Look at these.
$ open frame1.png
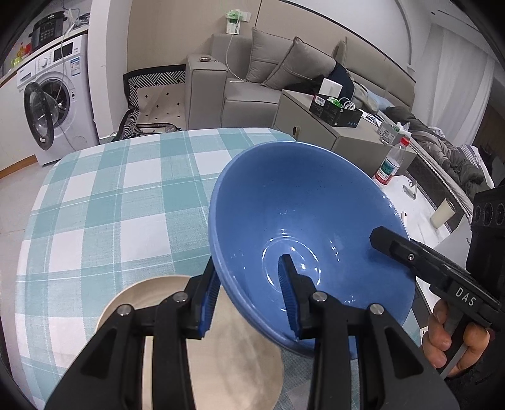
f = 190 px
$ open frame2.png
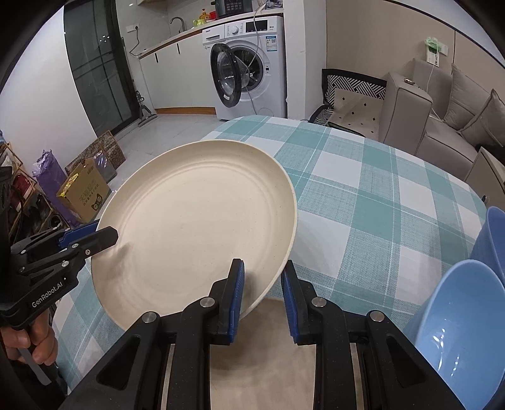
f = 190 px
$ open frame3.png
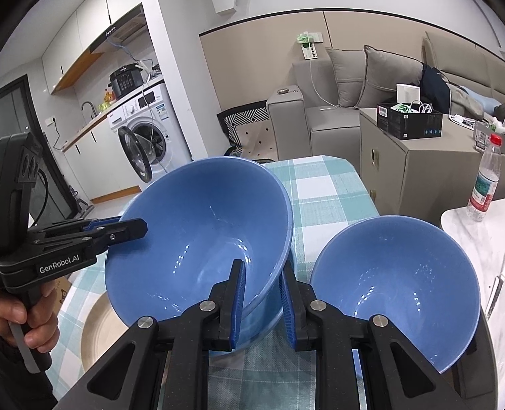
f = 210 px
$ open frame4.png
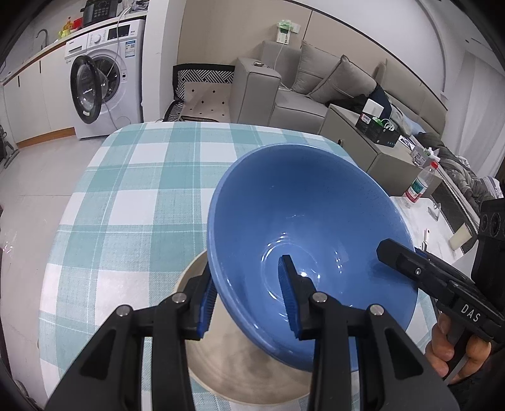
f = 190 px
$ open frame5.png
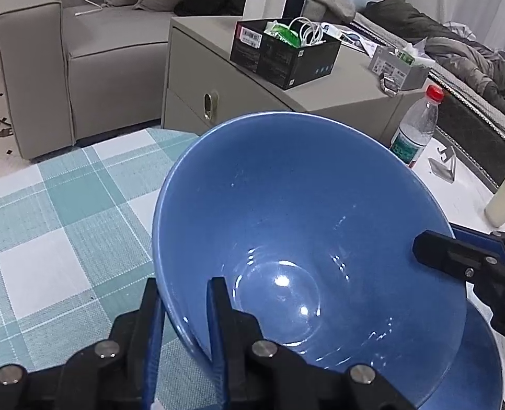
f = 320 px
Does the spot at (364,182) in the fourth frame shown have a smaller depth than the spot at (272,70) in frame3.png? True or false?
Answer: True.
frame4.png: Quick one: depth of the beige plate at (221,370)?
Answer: 0.141 m.
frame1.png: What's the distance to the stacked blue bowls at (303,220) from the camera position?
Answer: 0.189 m.
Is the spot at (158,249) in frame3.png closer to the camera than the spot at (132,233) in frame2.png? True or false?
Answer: False.
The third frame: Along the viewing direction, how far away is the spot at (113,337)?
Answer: 0.210 m.
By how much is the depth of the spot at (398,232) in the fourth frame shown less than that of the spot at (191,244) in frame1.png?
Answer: 0.122 m.
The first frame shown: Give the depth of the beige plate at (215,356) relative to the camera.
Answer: 0.160 m.
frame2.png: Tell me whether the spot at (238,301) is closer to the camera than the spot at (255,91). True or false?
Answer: True.
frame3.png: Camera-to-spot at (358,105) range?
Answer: 1.097 m.
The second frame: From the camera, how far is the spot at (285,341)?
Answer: 0.145 m.
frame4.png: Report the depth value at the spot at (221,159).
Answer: 0.383 m.
